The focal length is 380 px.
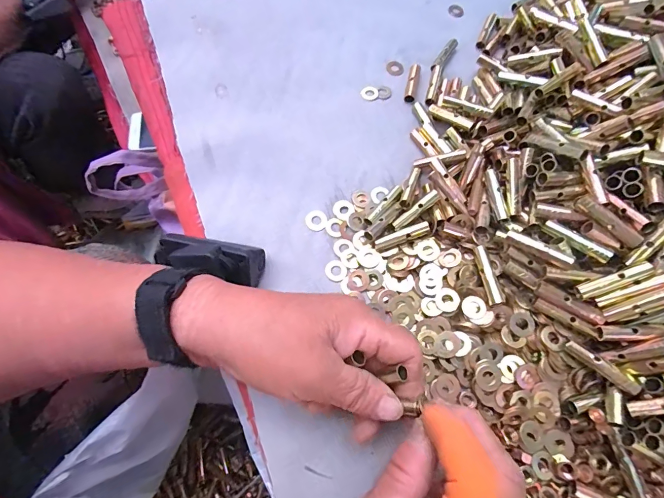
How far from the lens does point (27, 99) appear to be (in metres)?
0.532

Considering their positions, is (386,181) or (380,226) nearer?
(380,226)

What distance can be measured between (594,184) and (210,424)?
21.47 inches

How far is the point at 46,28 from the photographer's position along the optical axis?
56.1cm

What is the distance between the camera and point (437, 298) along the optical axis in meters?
0.275

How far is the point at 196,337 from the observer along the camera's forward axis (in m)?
0.201

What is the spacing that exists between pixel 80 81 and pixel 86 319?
0.513m

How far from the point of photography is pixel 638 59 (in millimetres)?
300

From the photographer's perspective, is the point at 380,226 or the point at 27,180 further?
the point at 27,180

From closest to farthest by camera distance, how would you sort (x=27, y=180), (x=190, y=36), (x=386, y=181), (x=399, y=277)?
1. (x=399, y=277)
2. (x=386, y=181)
3. (x=190, y=36)
4. (x=27, y=180)

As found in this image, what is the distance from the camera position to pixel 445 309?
10.70 inches

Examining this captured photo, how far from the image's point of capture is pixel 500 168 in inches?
11.54

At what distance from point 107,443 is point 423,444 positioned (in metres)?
0.260

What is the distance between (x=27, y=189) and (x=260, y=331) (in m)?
0.721

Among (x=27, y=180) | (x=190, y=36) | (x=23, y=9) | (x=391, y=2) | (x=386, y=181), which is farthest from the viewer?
(x=27, y=180)

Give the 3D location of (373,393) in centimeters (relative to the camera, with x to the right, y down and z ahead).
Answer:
(2.3, 8.0, 20.9)

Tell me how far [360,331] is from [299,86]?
9.86 inches

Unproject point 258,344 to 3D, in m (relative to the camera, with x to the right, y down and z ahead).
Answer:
(-0.037, 0.048, 0.191)

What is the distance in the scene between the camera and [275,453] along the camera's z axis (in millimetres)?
246

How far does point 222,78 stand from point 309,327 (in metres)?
0.255

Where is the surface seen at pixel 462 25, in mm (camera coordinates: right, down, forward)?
(138, -236, 398)

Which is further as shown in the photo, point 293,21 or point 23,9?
point 23,9

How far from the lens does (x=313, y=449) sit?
0.816 ft
